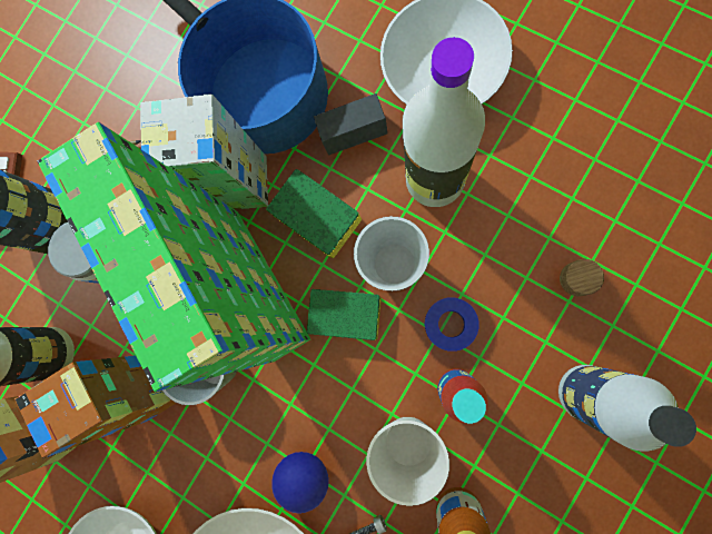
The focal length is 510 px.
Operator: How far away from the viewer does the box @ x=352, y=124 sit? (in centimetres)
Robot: 62.6
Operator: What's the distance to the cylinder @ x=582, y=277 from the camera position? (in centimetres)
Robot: 59.5
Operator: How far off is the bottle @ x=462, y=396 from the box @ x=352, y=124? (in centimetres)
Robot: 34.7
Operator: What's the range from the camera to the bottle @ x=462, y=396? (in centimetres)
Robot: 48.1
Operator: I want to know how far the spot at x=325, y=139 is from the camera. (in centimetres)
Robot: 62.8
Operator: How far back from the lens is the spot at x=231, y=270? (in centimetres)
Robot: 48.9
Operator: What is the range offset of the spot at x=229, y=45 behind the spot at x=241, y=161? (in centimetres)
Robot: 10.7
